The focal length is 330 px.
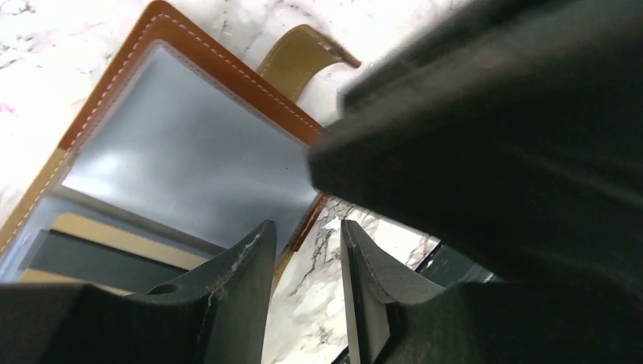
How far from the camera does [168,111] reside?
0.382 feet

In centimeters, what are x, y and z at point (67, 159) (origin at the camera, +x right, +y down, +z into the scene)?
(-8.5, -0.9, 10.7)

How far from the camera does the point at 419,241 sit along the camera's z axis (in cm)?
21.1

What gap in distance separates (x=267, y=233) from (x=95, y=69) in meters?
0.081

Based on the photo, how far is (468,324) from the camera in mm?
31

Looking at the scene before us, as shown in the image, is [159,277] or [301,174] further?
[301,174]

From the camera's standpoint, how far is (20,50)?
0.100 m

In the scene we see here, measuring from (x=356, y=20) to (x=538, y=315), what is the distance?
150 mm

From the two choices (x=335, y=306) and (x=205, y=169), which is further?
(x=335, y=306)

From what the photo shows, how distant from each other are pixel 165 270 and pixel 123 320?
3.67 inches

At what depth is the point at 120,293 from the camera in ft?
0.370

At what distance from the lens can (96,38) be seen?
0.353 feet

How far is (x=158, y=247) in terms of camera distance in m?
0.122

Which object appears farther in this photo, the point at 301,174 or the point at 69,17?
the point at 301,174

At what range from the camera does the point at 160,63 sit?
11.1 cm

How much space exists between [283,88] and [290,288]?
100 millimetres

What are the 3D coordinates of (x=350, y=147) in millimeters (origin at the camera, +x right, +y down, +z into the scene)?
(4, -6, 50)
